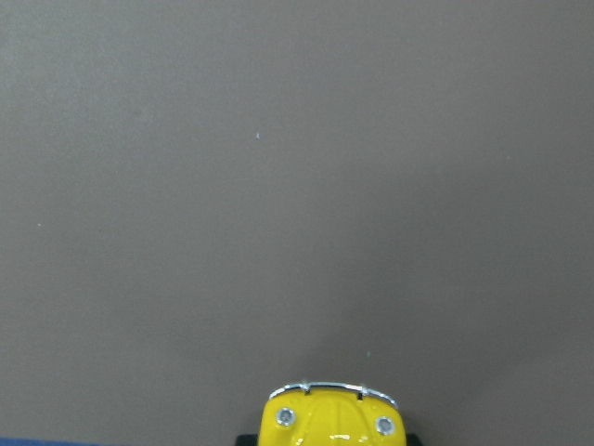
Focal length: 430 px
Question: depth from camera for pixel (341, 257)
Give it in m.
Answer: around 0.182 metres

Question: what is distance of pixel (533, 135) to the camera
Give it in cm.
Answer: around 18.9 centimetres

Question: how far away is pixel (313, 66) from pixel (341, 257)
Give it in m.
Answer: around 0.086 metres

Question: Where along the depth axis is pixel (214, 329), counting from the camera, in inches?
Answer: around 7.0 inches

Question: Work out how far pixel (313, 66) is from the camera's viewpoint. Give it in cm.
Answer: around 19.3 centimetres

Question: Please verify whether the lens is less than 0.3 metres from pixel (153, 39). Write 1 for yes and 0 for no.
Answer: 1

